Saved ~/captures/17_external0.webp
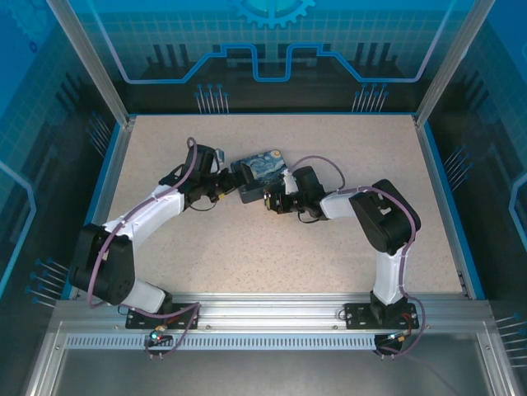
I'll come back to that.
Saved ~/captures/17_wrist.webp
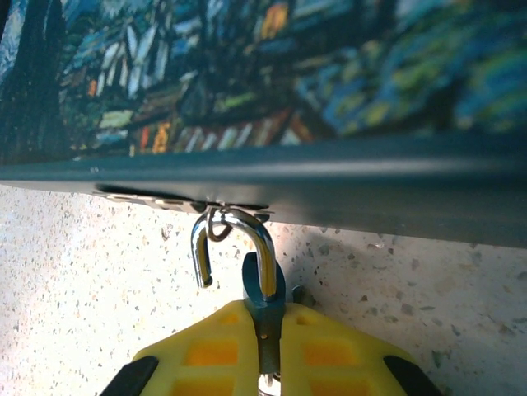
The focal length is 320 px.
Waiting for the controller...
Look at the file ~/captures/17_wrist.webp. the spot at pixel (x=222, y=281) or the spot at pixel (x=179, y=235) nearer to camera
The spot at pixel (x=222, y=281).
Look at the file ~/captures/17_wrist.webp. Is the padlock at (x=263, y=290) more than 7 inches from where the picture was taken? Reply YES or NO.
NO.
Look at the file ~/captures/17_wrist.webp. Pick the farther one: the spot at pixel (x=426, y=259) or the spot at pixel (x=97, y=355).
The spot at pixel (x=97, y=355).
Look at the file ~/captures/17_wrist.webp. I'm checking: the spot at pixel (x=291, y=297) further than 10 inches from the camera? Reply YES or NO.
NO.
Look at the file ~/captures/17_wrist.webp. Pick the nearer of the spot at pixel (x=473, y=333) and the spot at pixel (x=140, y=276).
The spot at pixel (x=473, y=333).
